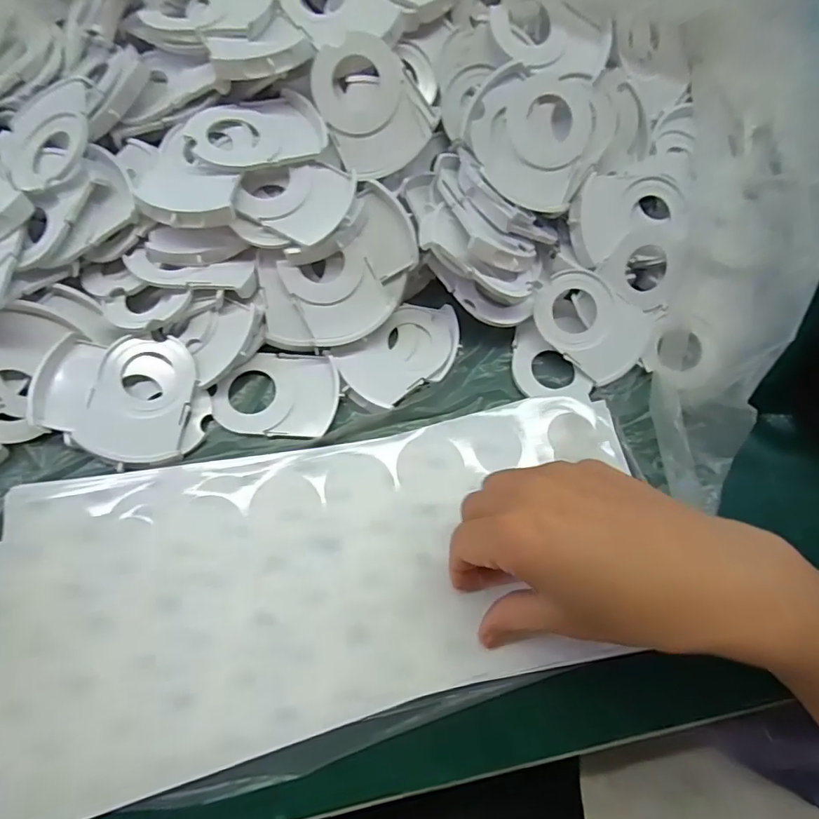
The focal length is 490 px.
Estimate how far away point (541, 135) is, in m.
0.303
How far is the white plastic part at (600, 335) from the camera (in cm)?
32.3
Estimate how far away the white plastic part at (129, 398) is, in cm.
28.5
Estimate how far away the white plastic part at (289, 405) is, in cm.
30.5
